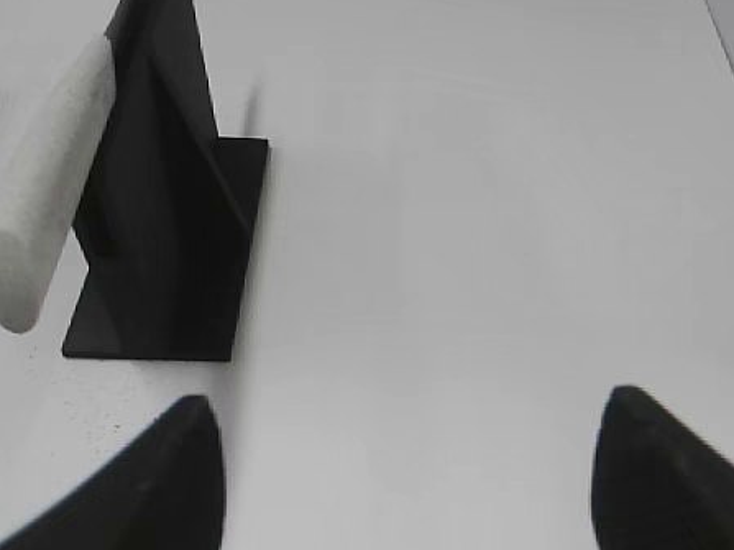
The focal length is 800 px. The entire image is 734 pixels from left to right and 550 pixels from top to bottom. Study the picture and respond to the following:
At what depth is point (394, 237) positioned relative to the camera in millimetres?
433

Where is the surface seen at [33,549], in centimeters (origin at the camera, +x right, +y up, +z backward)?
(-3.2, -2.7, -8.1)

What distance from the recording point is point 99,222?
31.1cm

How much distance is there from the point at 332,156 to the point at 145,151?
151 mm

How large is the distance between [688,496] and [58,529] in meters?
0.067

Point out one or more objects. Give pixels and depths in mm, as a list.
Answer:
- stand (163, 219): 369 mm
- knife (51, 197): 260 mm

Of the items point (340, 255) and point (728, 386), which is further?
point (340, 255)

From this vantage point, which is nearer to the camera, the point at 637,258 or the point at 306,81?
the point at 637,258

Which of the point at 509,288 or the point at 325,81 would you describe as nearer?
the point at 509,288

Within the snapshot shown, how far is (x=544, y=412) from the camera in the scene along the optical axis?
0.364m

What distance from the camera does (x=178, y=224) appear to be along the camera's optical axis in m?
0.390

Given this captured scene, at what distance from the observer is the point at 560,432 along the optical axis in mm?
357

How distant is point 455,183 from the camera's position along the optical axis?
0.460m

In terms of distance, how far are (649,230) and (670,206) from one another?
0.082 ft

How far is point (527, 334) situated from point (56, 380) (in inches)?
8.68

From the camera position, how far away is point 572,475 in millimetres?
345

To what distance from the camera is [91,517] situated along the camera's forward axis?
86mm

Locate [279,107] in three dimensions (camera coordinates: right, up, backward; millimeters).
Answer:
(-53, 103, -501)
